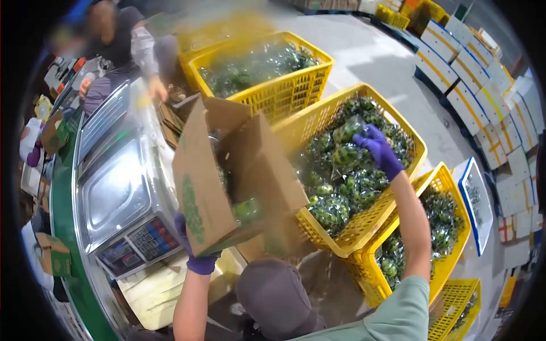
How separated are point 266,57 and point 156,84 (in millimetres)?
538

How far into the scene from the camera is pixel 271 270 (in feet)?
0.824

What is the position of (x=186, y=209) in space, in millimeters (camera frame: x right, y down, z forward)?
(-156, 57, 247)

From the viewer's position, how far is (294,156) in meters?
0.708

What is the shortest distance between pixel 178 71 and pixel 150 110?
0.736 metres

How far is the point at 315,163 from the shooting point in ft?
2.314

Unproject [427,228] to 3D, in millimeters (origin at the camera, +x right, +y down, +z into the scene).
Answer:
(301, 114, 262)

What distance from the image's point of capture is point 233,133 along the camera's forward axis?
0.356 meters

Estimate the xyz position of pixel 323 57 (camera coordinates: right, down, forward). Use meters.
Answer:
(0.193, -0.578, 0.707)

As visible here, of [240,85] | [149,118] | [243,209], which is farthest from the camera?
[240,85]

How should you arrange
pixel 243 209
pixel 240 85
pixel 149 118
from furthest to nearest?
1. pixel 240 85
2. pixel 149 118
3. pixel 243 209

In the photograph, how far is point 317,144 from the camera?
0.701m

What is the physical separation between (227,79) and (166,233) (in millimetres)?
647

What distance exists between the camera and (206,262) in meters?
0.297

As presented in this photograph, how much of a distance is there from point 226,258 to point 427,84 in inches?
93.09

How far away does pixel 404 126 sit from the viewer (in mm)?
596

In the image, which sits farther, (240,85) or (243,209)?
(240,85)

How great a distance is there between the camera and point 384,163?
35.6 cm

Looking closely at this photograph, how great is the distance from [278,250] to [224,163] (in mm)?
384

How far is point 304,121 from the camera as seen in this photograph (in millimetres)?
578

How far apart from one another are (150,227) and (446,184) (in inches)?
43.18
